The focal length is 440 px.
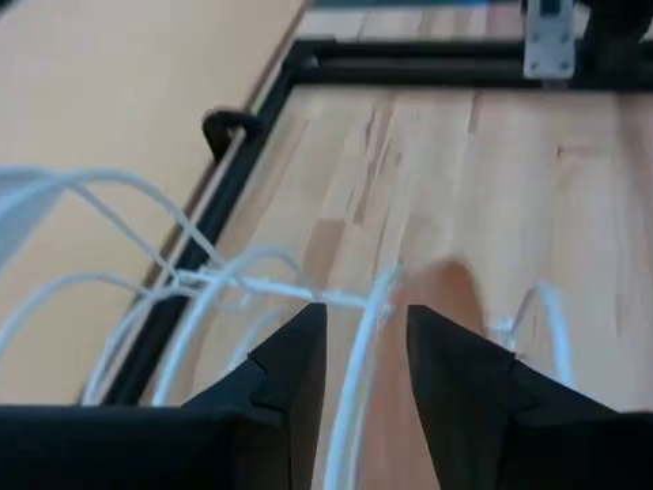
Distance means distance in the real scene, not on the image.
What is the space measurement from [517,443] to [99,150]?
0.66m

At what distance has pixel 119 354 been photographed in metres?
0.40

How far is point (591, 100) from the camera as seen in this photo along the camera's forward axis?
1.573ft

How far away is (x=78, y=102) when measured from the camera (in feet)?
2.26

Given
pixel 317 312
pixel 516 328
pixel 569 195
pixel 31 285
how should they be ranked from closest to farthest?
pixel 317 312
pixel 516 328
pixel 569 195
pixel 31 285

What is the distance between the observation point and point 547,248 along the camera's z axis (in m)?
0.39

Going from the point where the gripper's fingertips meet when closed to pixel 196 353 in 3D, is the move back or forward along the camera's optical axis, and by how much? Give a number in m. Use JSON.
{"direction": "forward", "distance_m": 0.279}

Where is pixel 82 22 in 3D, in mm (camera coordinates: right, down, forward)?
(-486, -442, 872)

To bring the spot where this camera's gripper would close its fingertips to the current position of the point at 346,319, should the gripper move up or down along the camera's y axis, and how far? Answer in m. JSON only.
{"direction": "down", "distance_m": 0.044}

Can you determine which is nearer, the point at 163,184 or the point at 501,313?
the point at 501,313

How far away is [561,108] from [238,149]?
1.187ft

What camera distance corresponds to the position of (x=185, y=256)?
0.43 metres

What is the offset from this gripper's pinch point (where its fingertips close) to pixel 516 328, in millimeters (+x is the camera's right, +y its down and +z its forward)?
(141, 46, 239)

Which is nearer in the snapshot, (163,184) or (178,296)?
(178,296)

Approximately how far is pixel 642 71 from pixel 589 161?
13.1cm

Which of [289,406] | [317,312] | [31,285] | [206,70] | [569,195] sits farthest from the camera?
[206,70]

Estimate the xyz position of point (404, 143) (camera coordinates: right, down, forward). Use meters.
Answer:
(0.087, -0.113, 0.493)

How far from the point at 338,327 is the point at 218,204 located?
18.8cm

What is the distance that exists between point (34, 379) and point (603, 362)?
1.596 ft

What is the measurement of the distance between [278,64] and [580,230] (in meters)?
0.44

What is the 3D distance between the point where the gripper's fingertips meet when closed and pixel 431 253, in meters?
0.31

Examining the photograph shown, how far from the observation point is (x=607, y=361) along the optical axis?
1.059 feet

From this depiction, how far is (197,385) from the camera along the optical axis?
37.0cm

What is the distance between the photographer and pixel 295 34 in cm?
67.5

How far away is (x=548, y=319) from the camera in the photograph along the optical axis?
337 millimetres

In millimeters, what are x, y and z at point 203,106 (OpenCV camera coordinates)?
(-173, -193, 618)

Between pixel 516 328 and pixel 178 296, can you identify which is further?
pixel 178 296
